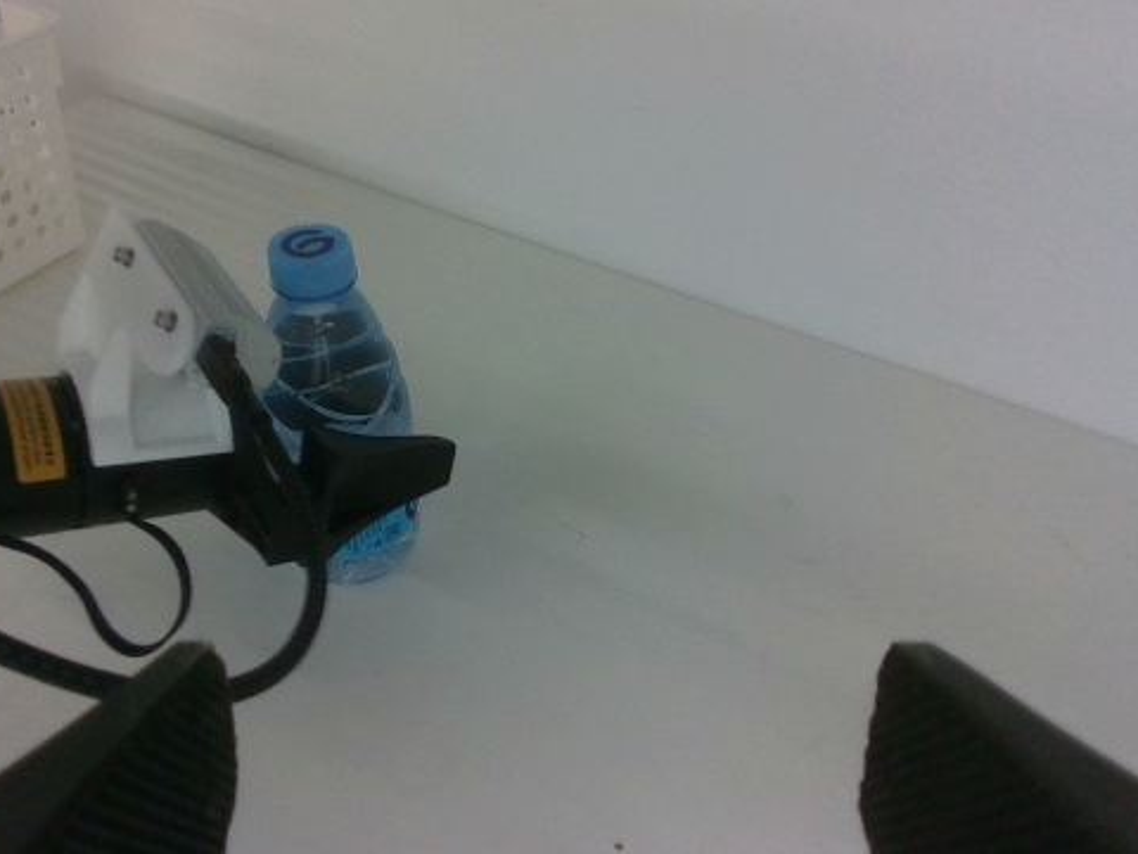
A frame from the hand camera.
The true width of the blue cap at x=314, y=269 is 3.1 centimeters.
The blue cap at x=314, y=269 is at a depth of 38.7 centimeters.
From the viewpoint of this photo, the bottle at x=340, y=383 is 41.3 centimeters away.
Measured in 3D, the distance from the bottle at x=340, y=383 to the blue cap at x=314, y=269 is 4.8 centimeters.
